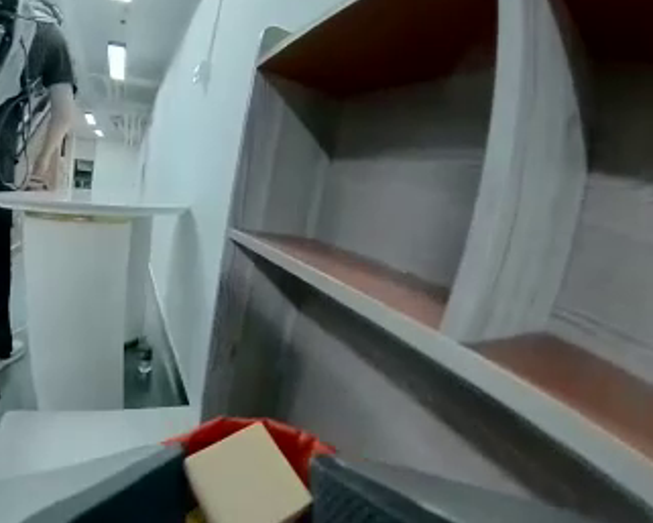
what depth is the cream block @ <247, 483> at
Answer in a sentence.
It's 76 millimeters away.
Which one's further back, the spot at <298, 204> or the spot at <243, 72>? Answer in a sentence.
The spot at <243, 72>, it's more distant.
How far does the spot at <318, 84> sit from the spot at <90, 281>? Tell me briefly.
Straight line: 665 millimeters.
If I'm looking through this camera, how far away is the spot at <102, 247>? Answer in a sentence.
That's 603 millimeters.
